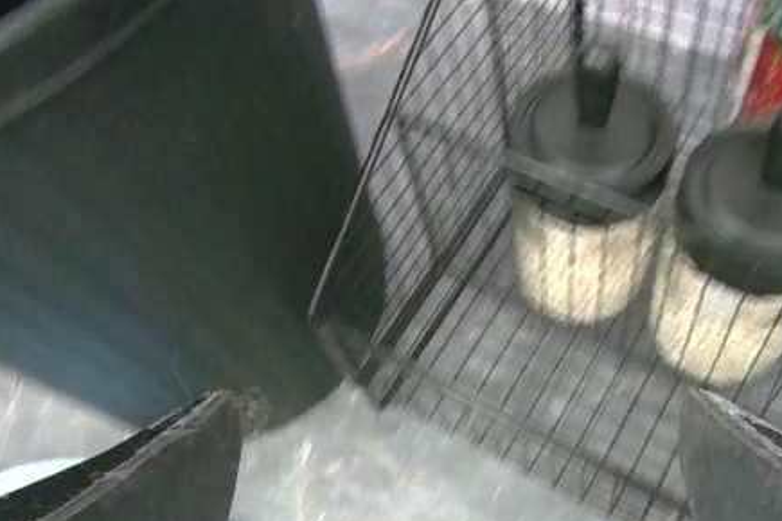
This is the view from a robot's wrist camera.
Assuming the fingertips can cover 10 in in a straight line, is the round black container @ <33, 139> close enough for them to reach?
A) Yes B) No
A)
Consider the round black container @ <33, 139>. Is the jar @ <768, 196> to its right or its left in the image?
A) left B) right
B)
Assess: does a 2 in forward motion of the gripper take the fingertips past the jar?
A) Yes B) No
B)
